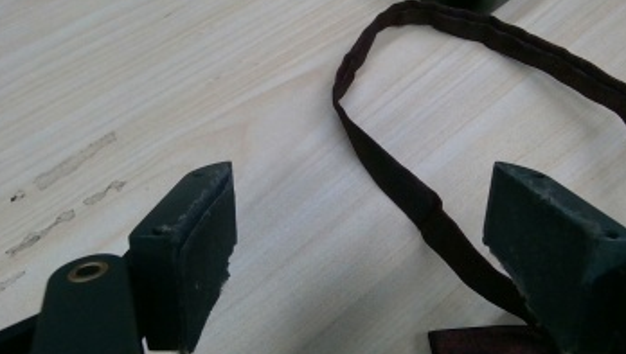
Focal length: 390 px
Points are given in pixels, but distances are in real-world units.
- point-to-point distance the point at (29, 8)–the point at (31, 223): 14.3cm
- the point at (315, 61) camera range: 18.8cm
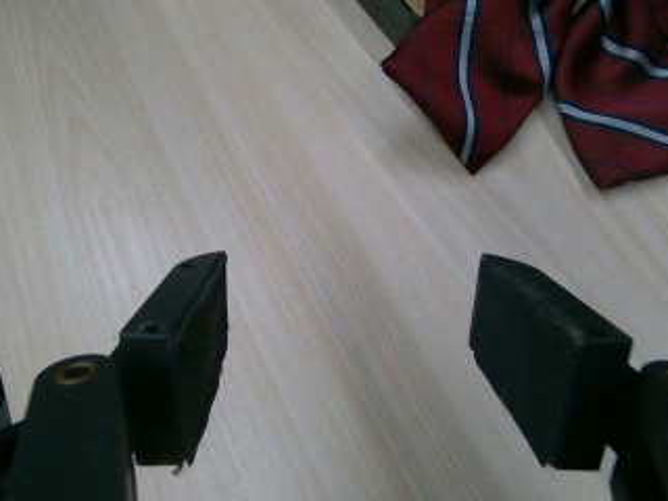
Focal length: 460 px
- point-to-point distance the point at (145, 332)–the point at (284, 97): 17.7cm
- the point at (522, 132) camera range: 20.2cm
